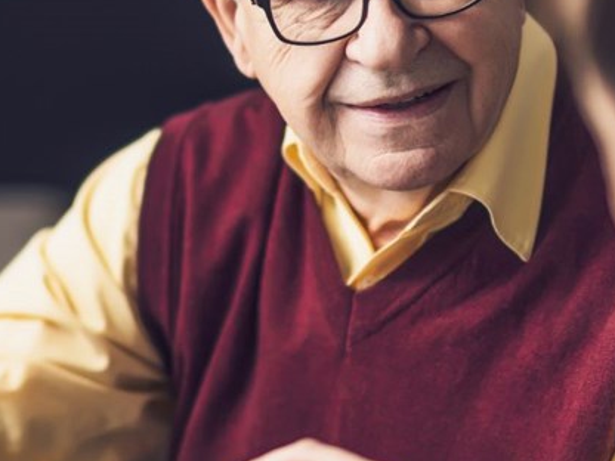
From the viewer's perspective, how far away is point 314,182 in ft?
4.52

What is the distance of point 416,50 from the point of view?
4.13ft

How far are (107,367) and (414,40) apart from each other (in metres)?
0.38

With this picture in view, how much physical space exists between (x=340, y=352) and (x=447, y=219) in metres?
0.13

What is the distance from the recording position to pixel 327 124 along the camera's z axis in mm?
1306

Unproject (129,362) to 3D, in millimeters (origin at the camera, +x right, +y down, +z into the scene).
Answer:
(-141, 105, 1449)

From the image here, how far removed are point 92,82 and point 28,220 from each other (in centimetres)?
200

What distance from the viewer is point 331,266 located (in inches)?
53.3

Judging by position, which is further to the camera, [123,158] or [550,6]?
[123,158]

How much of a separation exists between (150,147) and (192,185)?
6cm

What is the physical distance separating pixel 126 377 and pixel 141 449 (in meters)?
0.09

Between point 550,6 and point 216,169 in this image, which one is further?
point 216,169

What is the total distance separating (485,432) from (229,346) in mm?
210

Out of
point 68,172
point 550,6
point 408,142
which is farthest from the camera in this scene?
point 68,172

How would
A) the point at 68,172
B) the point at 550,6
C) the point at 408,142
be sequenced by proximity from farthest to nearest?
the point at 68,172 → the point at 408,142 → the point at 550,6

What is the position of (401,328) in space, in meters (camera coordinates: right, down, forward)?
(0.07, 0.07, 1.33)

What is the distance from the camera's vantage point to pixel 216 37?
4.31 m

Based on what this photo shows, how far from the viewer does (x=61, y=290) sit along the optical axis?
56.9 inches

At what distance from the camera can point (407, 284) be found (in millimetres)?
1335

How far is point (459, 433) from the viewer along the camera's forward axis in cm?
130

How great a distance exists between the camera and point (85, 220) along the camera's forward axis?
57.4 inches

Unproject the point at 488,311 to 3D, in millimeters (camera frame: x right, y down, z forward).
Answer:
(131, 58, 1302)

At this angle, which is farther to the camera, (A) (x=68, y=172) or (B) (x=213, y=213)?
(A) (x=68, y=172)
